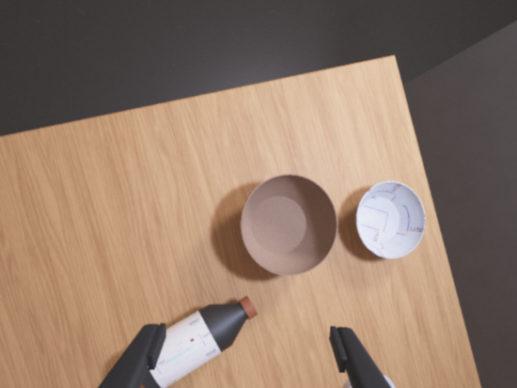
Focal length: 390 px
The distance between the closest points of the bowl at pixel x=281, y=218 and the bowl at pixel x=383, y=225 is 4 centimeters.
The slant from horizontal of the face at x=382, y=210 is 0 deg.
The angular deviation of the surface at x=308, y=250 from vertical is 33 deg.
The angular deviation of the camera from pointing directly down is 15 deg.
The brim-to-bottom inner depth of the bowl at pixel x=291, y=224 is 5 centimeters.
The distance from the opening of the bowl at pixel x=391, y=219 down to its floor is 3 centimeters.
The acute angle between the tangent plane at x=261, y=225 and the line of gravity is 90 deg.
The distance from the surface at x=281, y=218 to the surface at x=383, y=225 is 17 centimeters.
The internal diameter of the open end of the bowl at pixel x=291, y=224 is 14 centimeters.
